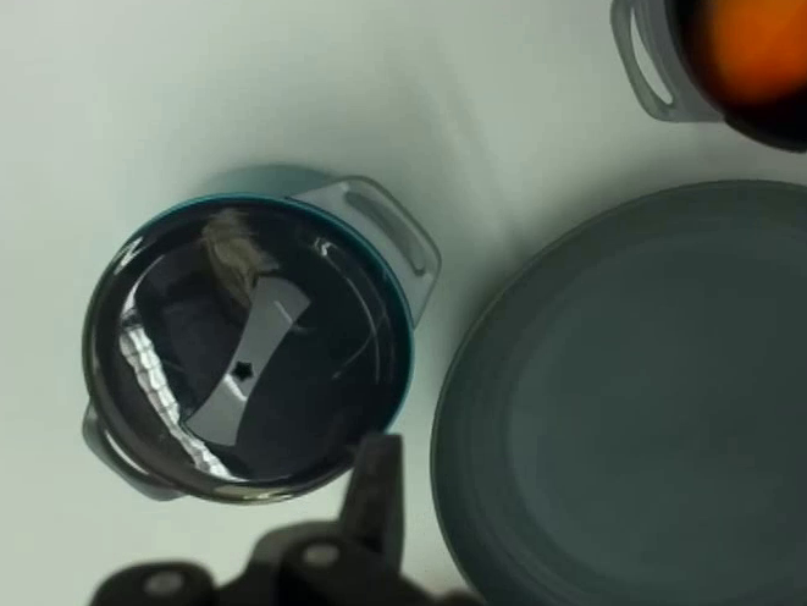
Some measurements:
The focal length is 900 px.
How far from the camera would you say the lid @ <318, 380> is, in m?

0.320 m

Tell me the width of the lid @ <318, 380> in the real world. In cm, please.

11.4 cm

